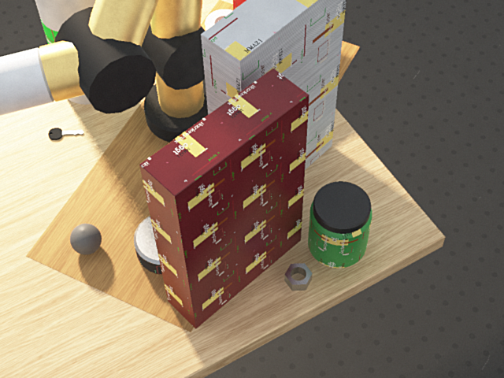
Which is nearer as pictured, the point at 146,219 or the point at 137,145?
the point at 146,219

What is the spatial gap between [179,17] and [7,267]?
1.352ft

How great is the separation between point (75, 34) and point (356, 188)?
40.3 centimetres

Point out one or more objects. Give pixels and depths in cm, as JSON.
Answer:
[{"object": "box", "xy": [229, 195], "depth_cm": 93.4}, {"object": "ball", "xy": [86, 239], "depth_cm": 113.2}]

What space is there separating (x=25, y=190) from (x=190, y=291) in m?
0.355

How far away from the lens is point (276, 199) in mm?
1030

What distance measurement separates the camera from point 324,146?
1.246m

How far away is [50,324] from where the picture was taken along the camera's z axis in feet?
3.624

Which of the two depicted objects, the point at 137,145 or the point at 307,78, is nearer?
the point at 307,78

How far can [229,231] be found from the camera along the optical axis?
3.244 ft

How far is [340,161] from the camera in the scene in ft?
4.100

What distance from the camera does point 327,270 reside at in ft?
3.753

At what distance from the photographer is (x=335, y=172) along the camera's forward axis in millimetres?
1238

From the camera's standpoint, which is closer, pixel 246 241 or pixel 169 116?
pixel 246 241

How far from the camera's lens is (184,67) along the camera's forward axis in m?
1.150

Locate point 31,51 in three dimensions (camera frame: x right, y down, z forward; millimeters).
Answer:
(-260, -161, 993)

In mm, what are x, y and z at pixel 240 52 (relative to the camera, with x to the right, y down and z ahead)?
(-13, -150, 930)

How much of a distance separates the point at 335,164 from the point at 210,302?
30.4cm
